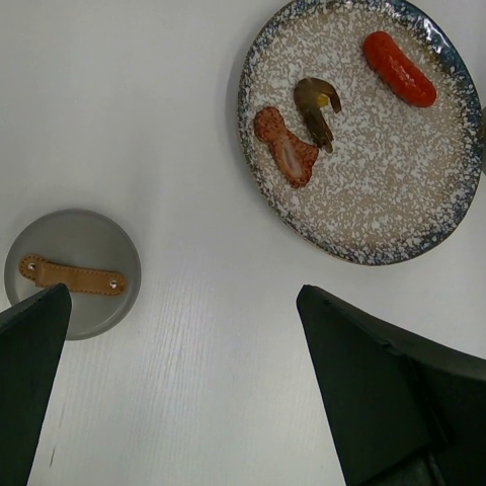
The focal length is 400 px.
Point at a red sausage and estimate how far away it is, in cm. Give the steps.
Pixel: (396, 70)
Endpoints: (368, 37), (428, 105)
Size in the image = √((428 - 368)² + (105 - 37)²) = 91 px
Physical size ≈ 9.2 cm
Distance from the camera = focal length × physical size / size in the image = 400 × 9.2 / 91 = 40.4 cm
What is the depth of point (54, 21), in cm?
33.9
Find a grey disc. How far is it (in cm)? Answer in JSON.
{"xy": [72, 237], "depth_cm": 31.4}
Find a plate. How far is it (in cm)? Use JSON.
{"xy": [385, 197], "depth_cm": 39.6}
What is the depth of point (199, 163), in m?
0.361
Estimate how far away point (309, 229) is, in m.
0.368
